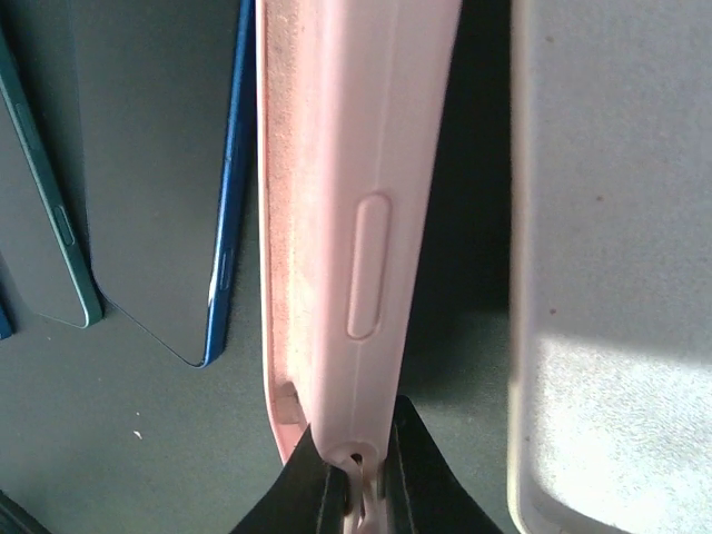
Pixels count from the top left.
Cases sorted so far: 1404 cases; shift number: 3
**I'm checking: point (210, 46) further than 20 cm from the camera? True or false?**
False.

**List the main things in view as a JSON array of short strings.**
["pink phone case", "pale grey-beige case", "flat grey object with blue edge", "flat grey object with teal edge", "black gripper jaws"]

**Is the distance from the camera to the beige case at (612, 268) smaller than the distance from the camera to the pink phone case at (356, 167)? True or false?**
False.

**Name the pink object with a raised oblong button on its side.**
a phone case

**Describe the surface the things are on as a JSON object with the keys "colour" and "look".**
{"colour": "dark grey", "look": "flat and matte"}

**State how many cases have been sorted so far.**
So far, 1404 cases have been sorted.

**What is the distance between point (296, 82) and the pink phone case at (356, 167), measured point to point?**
~5 cm.

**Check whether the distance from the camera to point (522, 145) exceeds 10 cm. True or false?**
False.

